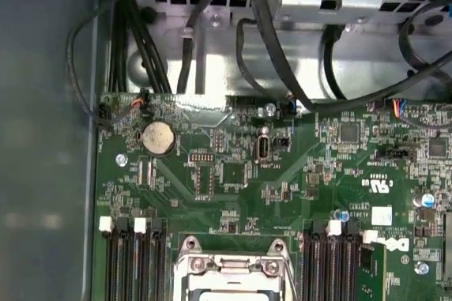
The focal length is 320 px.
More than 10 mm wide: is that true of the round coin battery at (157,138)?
Yep
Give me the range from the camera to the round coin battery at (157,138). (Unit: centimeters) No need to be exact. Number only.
20
